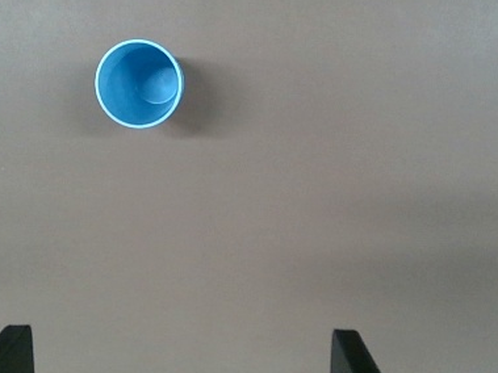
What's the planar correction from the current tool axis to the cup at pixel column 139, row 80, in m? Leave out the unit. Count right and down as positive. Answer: [-0.073, -0.094]
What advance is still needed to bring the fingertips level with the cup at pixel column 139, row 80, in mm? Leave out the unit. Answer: 408
